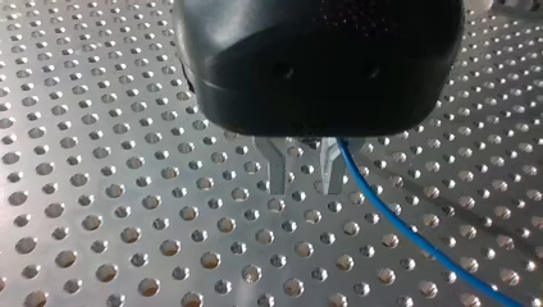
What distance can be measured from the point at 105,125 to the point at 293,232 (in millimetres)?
127

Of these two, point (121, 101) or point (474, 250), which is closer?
point (474, 250)

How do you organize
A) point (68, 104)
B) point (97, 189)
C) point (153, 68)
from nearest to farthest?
point (97, 189) < point (68, 104) < point (153, 68)

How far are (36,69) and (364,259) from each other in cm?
23.4

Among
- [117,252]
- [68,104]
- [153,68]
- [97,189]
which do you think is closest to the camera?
[117,252]

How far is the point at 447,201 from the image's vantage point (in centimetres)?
21.9

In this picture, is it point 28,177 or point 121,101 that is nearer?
point 28,177

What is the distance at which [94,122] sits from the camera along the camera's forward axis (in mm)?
232

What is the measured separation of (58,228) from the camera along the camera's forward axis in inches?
7.26

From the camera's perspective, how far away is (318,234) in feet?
0.645

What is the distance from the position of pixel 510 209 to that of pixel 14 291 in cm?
25.0

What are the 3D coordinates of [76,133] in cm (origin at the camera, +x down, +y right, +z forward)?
(-1.8, -11.4, 22.2)

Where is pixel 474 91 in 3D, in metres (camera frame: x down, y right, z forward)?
(-0.054, 0.145, 0.286)

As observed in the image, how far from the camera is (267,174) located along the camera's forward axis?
21.7 cm

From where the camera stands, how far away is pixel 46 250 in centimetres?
17.7

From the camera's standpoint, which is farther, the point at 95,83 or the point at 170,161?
the point at 95,83

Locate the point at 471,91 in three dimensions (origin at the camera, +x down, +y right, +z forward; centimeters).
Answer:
(-5.4, 14.3, 28.6)

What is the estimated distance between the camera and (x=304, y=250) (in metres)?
0.191

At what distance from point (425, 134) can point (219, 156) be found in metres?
0.133

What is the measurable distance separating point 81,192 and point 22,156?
42 mm

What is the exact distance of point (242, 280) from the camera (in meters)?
0.177

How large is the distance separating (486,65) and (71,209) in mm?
308

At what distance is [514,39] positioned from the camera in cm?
33.9
